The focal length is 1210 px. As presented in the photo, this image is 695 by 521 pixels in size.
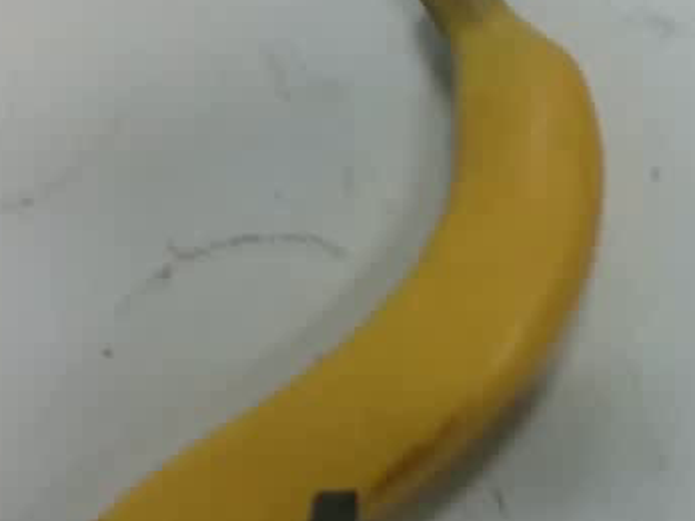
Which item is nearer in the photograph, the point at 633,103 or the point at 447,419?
the point at 447,419

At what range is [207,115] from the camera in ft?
1.143

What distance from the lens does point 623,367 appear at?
0.311 metres

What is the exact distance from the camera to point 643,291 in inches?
12.36

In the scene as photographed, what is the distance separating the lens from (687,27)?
326 millimetres

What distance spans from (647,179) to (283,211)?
10.0 centimetres

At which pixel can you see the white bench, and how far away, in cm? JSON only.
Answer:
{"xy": [41, 131], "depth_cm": 35.7}

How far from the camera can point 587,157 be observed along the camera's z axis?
0.296m

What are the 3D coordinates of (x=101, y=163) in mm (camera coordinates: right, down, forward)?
(-70, -27, 352)

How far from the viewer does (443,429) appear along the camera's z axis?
0.278 m

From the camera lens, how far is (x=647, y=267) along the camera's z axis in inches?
12.40

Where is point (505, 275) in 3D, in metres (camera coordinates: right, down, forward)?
(0.037, 0.004, 0.285)

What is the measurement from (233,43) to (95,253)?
71 mm

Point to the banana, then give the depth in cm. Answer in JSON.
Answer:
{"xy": [421, 353], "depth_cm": 28.3}

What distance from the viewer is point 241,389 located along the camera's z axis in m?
0.329

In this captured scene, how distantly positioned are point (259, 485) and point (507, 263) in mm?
78

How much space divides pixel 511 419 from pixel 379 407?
0.165 ft

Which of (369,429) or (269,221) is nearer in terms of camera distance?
(369,429)
